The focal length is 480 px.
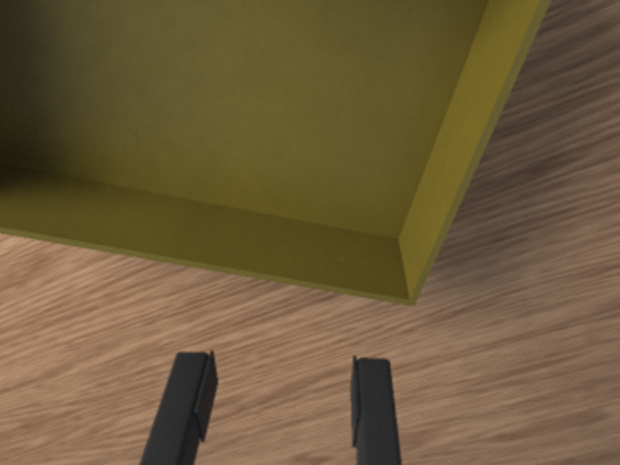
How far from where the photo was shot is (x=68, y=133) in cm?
20.7

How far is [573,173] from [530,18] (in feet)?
0.326

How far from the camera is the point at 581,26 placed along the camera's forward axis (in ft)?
0.573

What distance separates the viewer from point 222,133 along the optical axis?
0.203 metres

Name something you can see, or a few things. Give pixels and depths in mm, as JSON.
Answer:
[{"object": "tray", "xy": [182, 48], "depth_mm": 184}]

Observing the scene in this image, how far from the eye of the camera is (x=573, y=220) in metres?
0.224

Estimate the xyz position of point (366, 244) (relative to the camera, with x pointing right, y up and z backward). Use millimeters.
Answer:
(26, -5, -222)

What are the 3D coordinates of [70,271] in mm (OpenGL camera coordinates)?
(-124, -20, -256)

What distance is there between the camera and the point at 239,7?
0.572ft

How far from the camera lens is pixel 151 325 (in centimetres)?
27.7

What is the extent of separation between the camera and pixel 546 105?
192mm

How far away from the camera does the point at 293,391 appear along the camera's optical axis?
1.004 feet
